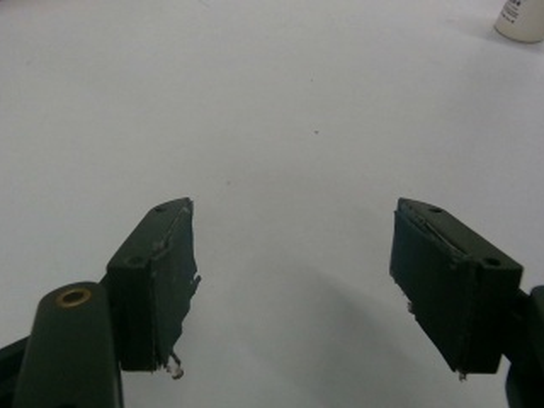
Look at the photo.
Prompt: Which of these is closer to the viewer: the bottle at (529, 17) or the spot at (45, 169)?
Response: the spot at (45, 169)

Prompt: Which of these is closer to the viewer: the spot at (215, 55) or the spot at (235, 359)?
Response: the spot at (235, 359)

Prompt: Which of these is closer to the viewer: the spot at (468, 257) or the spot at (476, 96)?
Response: the spot at (468, 257)

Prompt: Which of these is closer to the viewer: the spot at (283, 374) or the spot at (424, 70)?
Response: the spot at (283, 374)

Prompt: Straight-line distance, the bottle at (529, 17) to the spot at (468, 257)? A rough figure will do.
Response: about 22 centimeters

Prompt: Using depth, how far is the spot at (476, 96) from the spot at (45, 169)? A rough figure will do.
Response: about 21 centimeters

